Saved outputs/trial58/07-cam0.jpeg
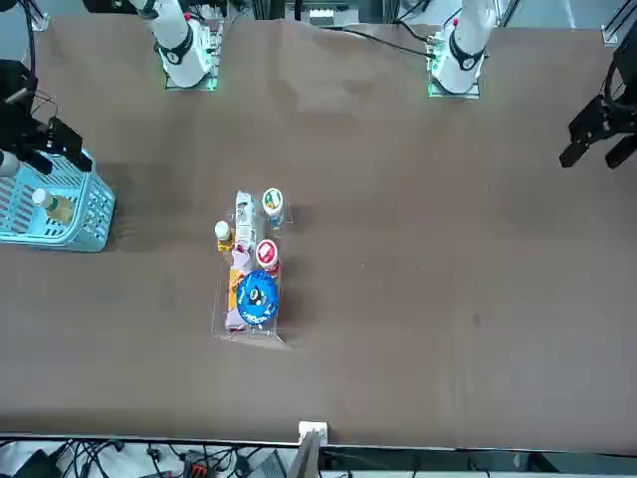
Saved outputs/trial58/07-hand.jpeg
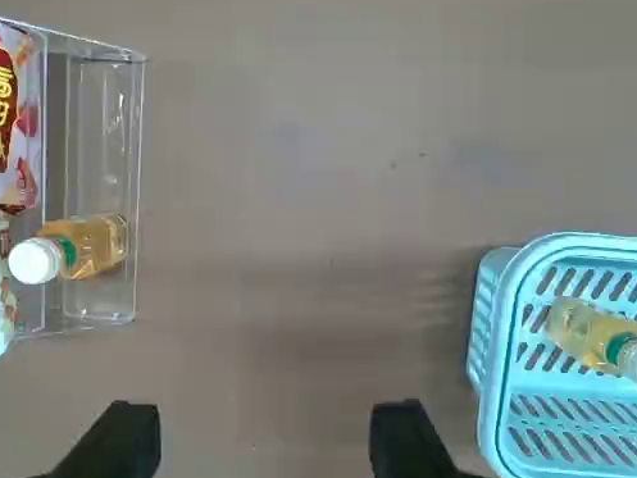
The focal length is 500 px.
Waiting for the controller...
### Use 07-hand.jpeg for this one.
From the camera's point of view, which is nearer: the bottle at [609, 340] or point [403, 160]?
the bottle at [609, 340]

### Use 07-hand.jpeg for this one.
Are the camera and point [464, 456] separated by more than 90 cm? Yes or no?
no

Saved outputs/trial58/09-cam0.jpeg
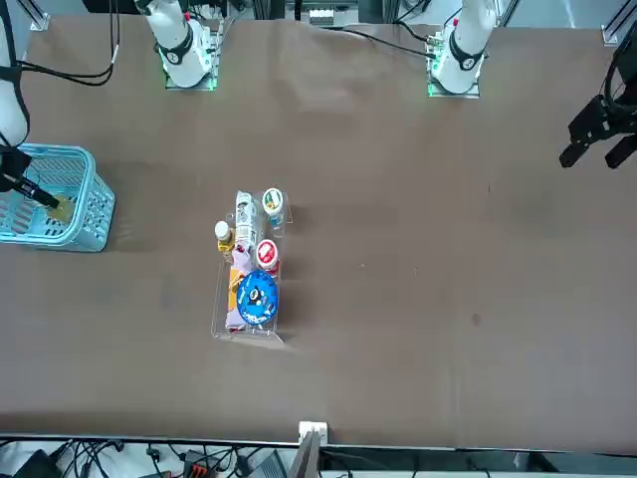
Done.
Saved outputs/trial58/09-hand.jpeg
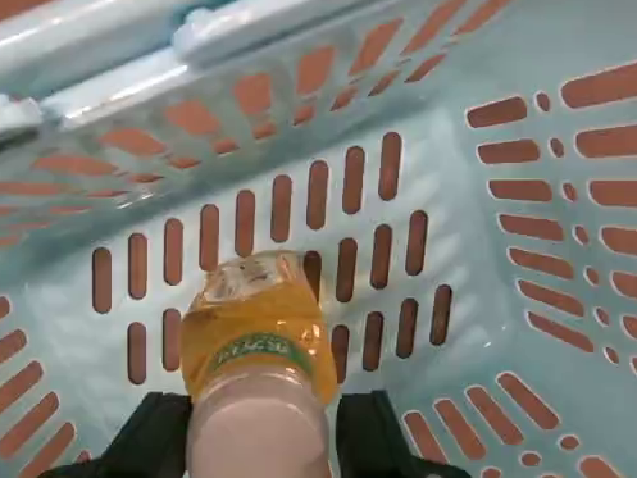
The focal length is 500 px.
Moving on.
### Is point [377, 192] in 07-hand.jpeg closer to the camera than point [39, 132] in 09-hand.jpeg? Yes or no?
no

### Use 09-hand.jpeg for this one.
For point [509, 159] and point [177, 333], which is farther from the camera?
point [177, 333]

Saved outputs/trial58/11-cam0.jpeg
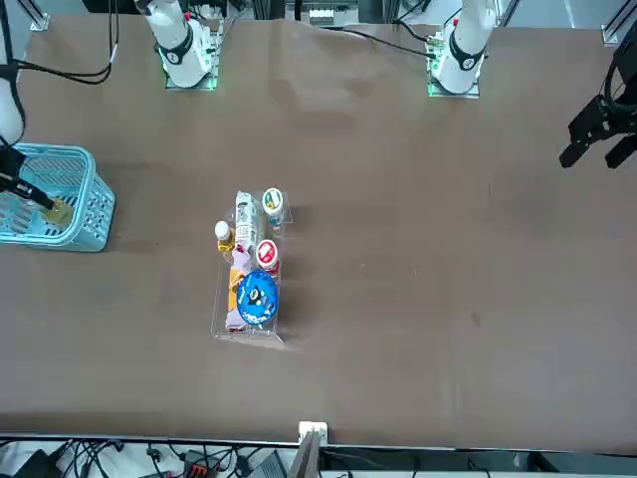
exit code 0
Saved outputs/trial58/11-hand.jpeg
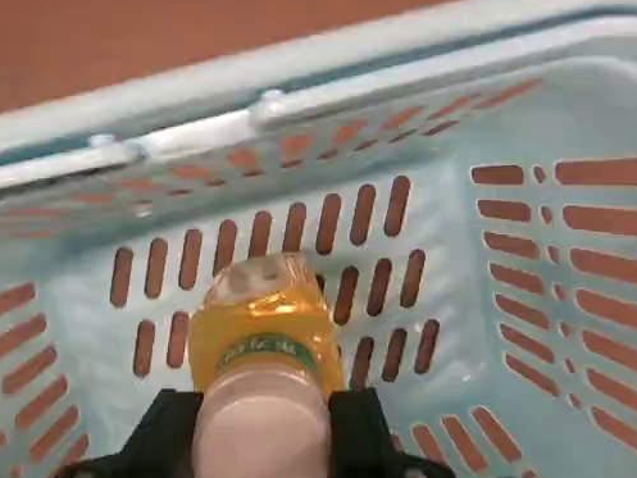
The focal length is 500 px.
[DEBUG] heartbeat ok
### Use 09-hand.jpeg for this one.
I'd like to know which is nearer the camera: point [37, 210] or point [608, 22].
point [608, 22]

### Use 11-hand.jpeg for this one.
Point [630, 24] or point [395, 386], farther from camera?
point [395, 386]

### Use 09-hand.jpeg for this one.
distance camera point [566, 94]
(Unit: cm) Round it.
~19 cm

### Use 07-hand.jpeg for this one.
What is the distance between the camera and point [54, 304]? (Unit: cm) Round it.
~59 cm

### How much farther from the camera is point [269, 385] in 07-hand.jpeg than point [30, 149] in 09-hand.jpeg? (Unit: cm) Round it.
49 cm

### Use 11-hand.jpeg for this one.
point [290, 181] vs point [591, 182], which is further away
point [290, 181]

